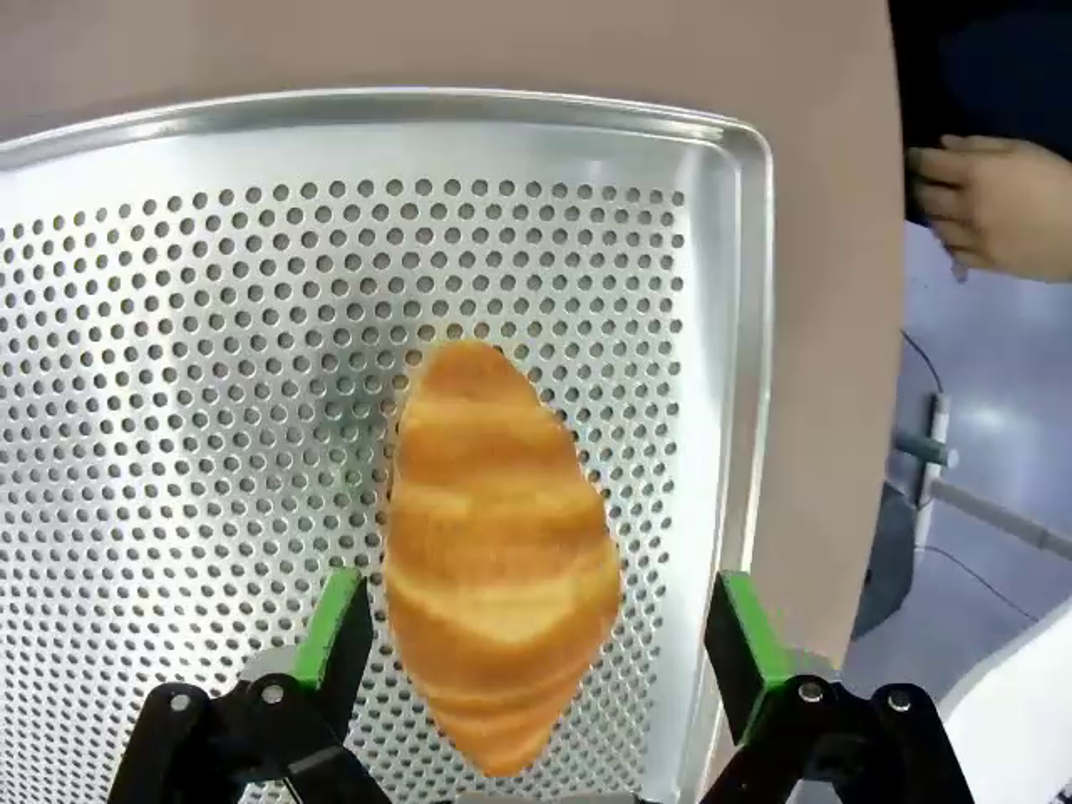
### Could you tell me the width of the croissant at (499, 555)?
The width of the croissant at (499, 555) is 6.5 centimetres.

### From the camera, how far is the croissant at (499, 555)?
The croissant at (499, 555) lies at roughly 14.6 centimetres from the camera.

